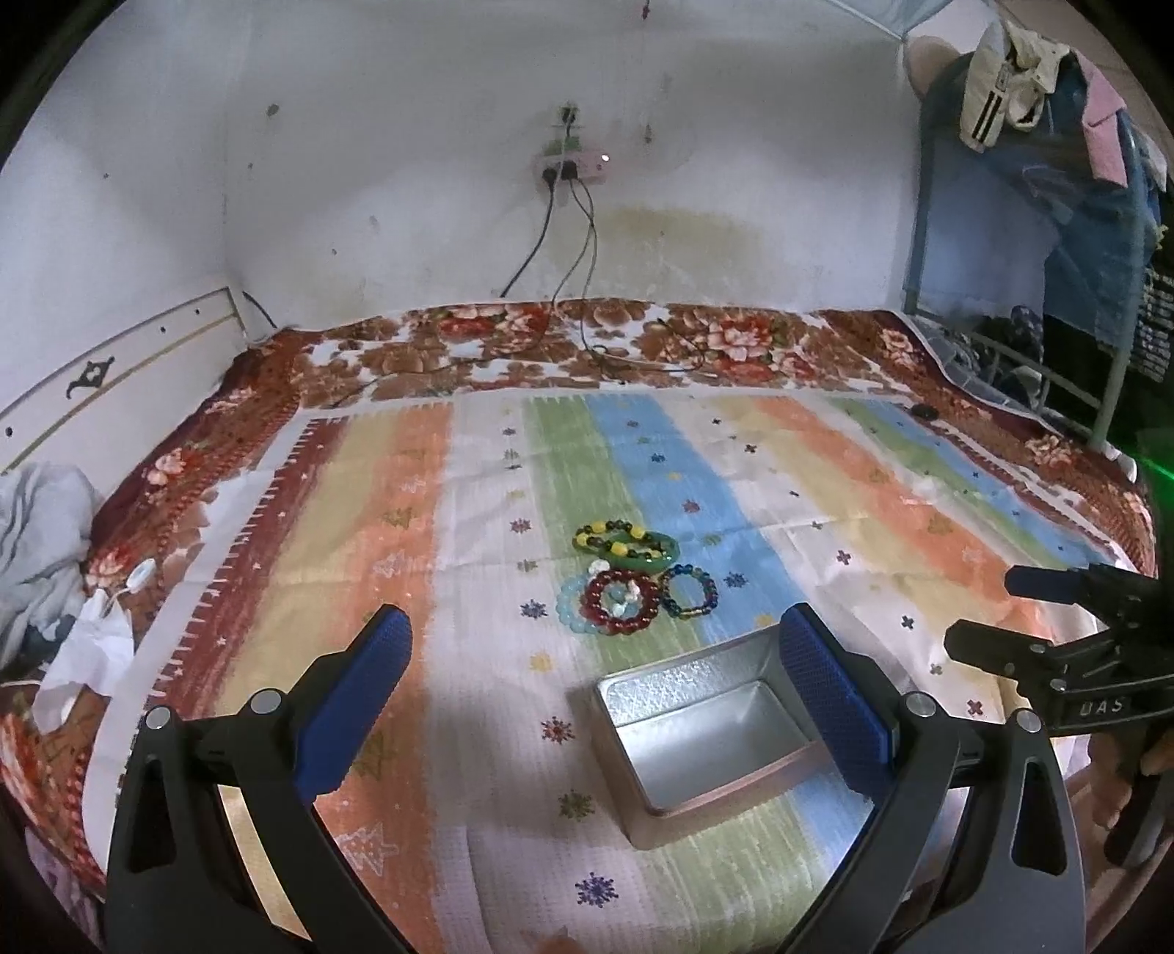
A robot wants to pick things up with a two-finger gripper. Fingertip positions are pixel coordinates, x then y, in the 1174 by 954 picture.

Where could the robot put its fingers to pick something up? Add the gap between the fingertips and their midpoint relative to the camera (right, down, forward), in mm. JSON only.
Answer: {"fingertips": [[597, 575], [615, 536]], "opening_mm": 59, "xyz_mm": [11, 65, 423]}

